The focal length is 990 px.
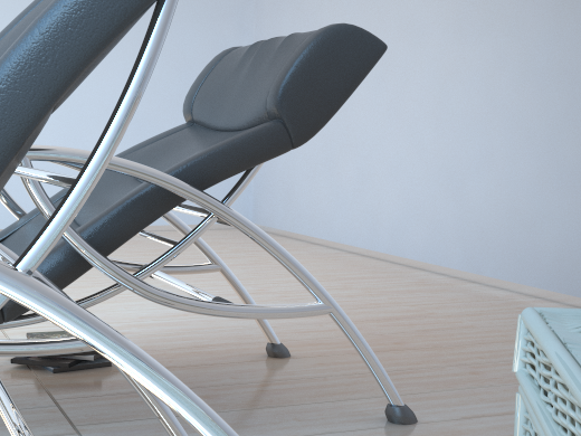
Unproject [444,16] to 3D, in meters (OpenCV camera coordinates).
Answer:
(0.76, -1.00, 5.05)

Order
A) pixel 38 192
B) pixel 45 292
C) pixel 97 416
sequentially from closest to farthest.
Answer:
pixel 45 292
pixel 38 192
pixel 97 416

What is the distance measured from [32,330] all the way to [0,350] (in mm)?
1704

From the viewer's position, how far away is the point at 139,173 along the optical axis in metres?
2.11

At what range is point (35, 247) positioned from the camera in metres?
1.13

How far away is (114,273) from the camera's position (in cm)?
210

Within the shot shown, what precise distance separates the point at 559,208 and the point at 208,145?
2.24m

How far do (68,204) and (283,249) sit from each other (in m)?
1.15

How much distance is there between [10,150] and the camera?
1.10 metres

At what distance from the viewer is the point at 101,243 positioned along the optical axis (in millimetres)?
2136

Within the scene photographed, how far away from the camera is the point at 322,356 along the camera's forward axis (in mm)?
3144

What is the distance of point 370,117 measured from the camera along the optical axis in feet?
18.9

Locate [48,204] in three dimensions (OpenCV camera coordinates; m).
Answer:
(-0.50, -0.03, 2.03)

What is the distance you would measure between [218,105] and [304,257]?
3078mm

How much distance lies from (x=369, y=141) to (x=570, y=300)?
1.89 metres

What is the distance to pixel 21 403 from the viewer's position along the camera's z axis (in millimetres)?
2512

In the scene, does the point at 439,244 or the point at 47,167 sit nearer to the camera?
the point at 439,244

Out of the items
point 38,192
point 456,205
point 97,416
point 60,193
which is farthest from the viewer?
point 456,205

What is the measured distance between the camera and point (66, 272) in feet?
6.90

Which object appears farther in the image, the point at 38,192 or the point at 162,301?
the point at 162,301

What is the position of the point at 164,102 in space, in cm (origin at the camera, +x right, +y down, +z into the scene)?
(-91, -83, 712)

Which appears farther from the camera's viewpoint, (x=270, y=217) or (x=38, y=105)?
(x=270, y=217)

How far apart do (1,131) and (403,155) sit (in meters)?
4.44
